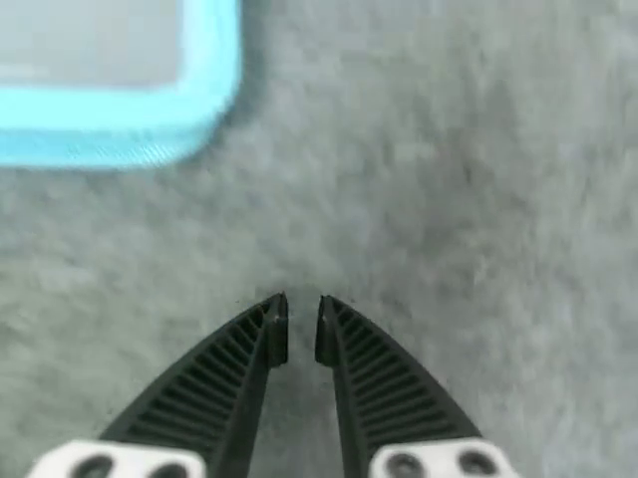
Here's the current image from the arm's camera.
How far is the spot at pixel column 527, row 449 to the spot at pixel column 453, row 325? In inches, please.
1.9 inches
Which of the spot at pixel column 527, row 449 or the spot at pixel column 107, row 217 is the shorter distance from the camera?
the spot at pixel column 107, row 217
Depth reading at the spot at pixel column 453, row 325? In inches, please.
5.8 inches
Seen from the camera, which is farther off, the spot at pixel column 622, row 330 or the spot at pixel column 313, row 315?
the spot at pixel column 622, row 330
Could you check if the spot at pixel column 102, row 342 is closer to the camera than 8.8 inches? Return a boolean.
true
